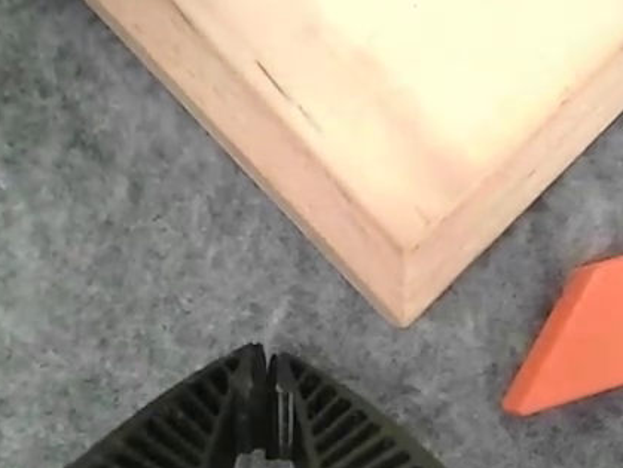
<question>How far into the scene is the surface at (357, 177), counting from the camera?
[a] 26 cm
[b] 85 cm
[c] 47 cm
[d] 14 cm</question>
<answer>d</answer>
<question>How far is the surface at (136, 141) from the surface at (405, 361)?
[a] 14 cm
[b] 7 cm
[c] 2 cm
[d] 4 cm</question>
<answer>b</answer>
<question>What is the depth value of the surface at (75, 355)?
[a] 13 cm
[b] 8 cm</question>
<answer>a</answer>
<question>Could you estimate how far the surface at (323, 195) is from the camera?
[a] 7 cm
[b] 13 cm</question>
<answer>b</answer>
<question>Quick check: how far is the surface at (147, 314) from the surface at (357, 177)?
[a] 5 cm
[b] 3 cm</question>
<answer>a</answer>
